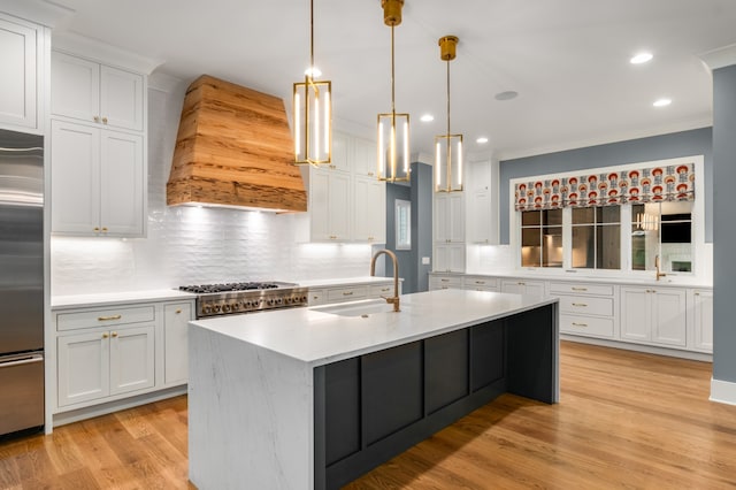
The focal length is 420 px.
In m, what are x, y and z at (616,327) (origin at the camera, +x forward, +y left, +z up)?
(5.30, -3.13, -1.03)

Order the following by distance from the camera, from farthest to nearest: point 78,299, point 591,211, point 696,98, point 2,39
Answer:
point 591,211 → point 696,98 → point 78,299 → point 2,39

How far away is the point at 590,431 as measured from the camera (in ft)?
9.52

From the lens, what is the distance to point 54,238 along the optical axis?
11.1 ft

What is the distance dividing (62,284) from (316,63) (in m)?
2.76

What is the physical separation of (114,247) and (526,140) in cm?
538

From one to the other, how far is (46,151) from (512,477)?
141 inches

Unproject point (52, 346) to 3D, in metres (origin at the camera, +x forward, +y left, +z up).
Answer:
(2.90, 2.17, -0.70)

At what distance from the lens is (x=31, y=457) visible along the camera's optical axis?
2.55 meters

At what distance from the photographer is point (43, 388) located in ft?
9.29

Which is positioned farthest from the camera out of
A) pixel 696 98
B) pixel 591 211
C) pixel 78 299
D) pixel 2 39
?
pixel 591 211

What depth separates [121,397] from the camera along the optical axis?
3.22 m

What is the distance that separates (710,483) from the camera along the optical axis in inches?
89.1

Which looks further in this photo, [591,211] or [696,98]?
[591,211]

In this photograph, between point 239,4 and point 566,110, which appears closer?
point 239,4

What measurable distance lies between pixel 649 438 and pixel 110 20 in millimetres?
4643

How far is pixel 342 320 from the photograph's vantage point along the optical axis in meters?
2.37

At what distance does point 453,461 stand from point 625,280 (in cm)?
436

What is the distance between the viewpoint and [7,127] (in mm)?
2705

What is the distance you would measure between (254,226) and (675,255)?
5179mm

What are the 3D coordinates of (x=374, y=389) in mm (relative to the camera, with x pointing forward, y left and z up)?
(2375, -36, -813)

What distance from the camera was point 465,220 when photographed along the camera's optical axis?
698 cm

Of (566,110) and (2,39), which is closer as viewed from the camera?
(2,39)
